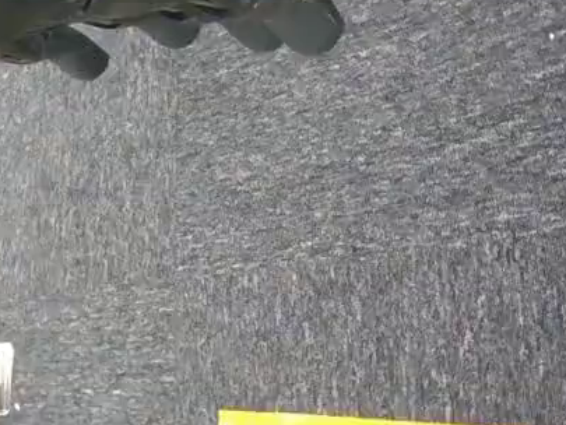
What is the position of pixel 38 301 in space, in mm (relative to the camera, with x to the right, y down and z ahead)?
(-397, 143, 929)

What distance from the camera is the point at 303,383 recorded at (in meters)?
0.644

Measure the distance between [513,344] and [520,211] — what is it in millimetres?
120

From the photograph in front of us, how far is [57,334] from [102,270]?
140 millimetres

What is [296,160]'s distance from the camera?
0.699 metres

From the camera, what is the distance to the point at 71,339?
87.6 centimetres

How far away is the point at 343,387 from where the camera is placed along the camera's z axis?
24.39 inches

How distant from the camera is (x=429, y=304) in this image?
0.594 meters

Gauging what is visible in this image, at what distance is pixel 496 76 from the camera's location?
1.999ft

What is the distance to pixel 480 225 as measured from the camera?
58.8 cm

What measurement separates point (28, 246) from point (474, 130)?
0.714m

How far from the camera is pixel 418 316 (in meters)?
0.597

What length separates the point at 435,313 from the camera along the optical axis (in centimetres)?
59.0

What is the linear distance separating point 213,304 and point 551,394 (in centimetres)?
37.5

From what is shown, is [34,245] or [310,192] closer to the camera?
[310,192]

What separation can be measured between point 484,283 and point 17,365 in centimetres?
73.9

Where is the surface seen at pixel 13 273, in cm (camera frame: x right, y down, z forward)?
(-46.0, 10.3, 97.5)

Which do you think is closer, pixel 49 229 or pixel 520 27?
pixel 520 27

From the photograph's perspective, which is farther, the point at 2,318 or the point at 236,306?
the point at 2,318

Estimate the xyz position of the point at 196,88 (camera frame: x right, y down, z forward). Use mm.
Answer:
(-117, -163, 804)

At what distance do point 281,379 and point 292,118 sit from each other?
29.8 cm
